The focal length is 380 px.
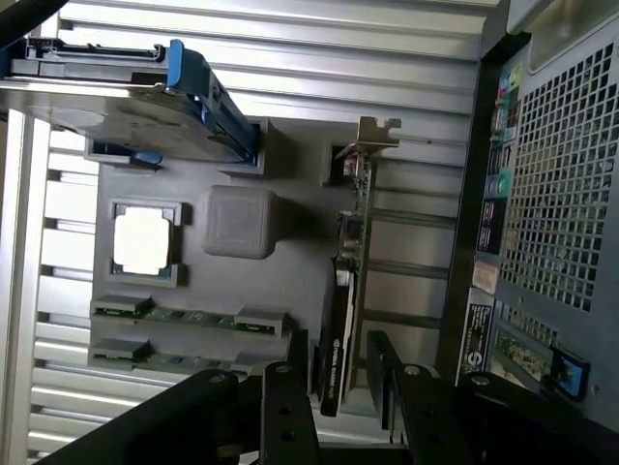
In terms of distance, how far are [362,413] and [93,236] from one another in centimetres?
26.1

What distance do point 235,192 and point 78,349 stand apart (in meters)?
0.260

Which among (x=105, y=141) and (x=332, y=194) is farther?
(x=332, y=194)

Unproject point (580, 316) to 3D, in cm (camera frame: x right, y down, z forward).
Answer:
(11.1, 3.3, 15.4)

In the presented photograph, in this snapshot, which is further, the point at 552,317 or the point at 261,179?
the point at 261,179

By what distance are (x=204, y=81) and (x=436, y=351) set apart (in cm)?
25.3

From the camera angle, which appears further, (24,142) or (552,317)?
(24,142)

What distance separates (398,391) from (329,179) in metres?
0.201

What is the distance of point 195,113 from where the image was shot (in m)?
0.165

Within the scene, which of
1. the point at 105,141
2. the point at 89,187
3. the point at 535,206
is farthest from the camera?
the point at 89,187

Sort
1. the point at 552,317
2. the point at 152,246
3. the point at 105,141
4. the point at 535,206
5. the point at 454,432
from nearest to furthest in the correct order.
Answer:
the point at 454,432, the point at 552,317, the point at 535,206, the point at 105,141, the point at 152,246

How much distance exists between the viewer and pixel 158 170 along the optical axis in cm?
29.8

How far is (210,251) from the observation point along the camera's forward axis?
6.14 inches

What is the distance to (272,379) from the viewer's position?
0.336ft

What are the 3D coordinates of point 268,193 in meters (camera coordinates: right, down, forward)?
(-0.016, -0.017, 0.153)

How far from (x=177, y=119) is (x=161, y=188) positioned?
137 millimetres

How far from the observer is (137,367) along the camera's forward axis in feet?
0.959

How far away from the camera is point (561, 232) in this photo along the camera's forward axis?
0.573 ft

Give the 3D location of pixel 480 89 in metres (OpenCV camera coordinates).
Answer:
(0.121, -0.104, 0.267)

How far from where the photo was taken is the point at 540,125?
0.210 m

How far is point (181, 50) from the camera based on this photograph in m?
0.130

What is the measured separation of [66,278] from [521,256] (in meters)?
0.339

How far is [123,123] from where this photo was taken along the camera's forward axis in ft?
0.632
